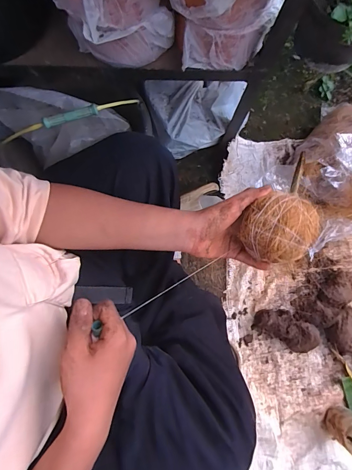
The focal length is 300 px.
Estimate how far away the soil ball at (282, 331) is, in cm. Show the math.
Opposite edges: (256, 313), (317, 346)
Physical size ≈ 16.1 cm
Size in pixels = sqrt((317 - 256)^2 + (346 - 313)^2) = 69 px
Distance = focal length * physical size / size in pixels = 300 * 16.1 / 69 = 70.0 cm
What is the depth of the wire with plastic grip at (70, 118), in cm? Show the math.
Opposite edges: (1, 141), (138, 100)
Physical size ≈ 20.1 cm
Size in pixels = sqrt((138 - 1)^2 + (141 - 100)^2) = 143 px
Distance = focal length * physical size / size in pixels = 300 * 20.1 / 143 = 42.2 cm
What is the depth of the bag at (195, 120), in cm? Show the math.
Opposite edges: (144, 87), (246, 87)
Physical size ≈ 24.0 cm
Size in pixels = 246 - 144 = 102 px
Distance = focal length * physical size / size in pixels = 300 * 24.0 / 102 = 70.6 cm
